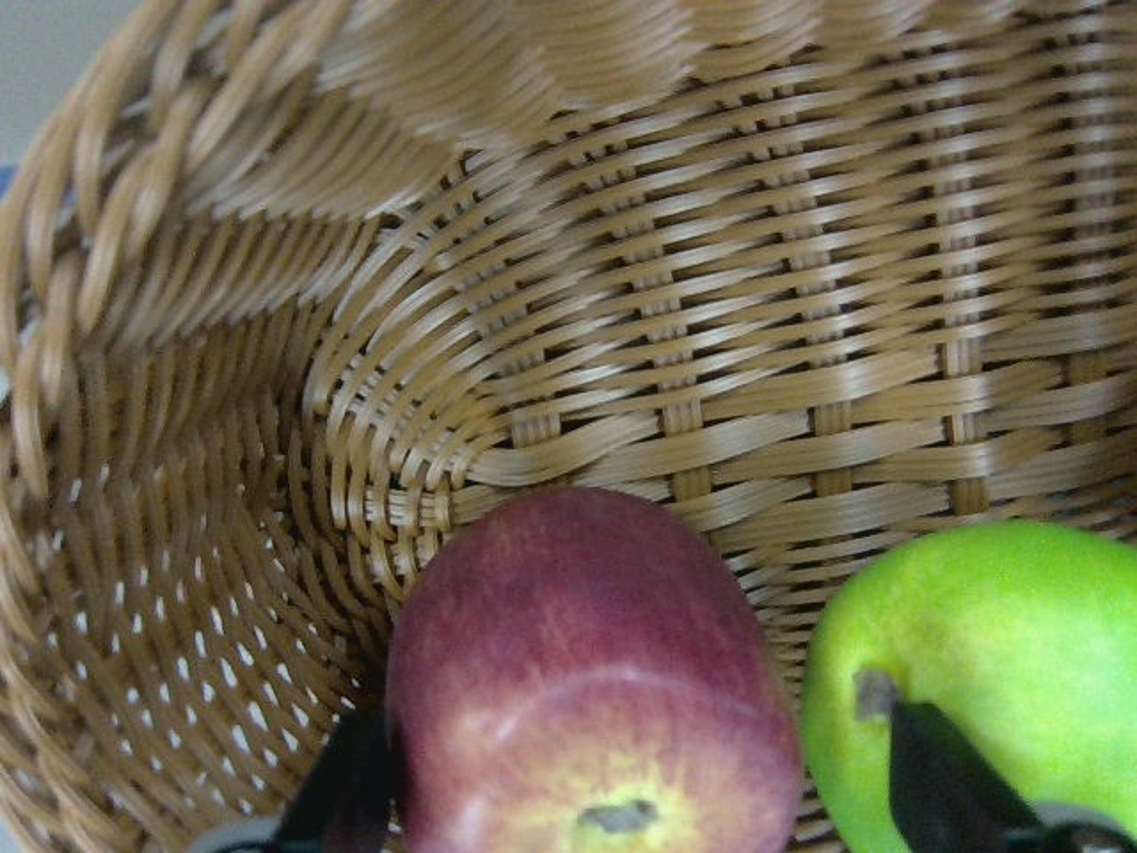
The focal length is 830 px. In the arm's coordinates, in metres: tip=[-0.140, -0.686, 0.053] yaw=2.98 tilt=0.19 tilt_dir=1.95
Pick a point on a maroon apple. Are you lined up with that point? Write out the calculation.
Maroon apple: pixel (587, 692)
Where the gripper would land: (633, 726)
Gap right in the image ≈ -0.012 m
Gap up in the image ≈ 0.025 m
Image right, in the arm's axes = (cos(yaw), sin(yaw)) = (cos(2.98), sin(2.98)) = (-0.987, 0.161)
Image up, in the arm's axes = (-sin(yaw), cos(yaw)) = (-0.161, -0.987)
Move = gap right × image right + gap up × image up = -0.012 × (-0.987, 0.161) + 0.025 × (-0.161, -0.987) = (0.008, -0.027) m
Goal = tip + move = (-0.140, -0.686) + (0.008, -0.027) = (-0.132, -0.713) m
Distance to move = √(0.008² + (-0.027)²) = 0.028 m
Lined up (within 0.02 m)? 0.028 ≥ 0.02, so no
